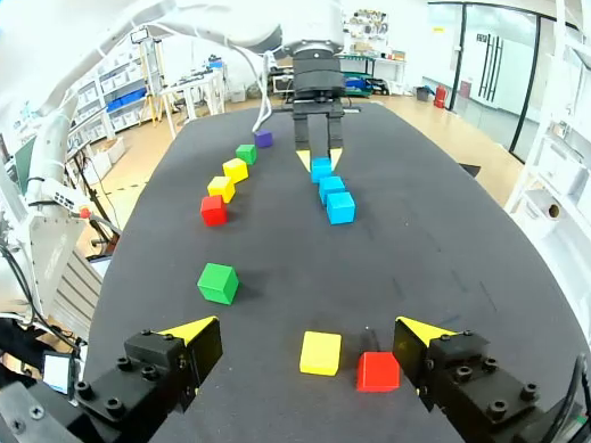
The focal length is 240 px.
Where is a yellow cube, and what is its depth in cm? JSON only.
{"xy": [322, 347], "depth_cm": 17.7}
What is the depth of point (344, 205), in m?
0.302
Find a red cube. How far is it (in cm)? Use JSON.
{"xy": [378, 375], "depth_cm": 16.1}
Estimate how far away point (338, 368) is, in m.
0.191
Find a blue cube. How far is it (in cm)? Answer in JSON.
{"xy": [339, 204], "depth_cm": 30.3}
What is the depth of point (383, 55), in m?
3.429
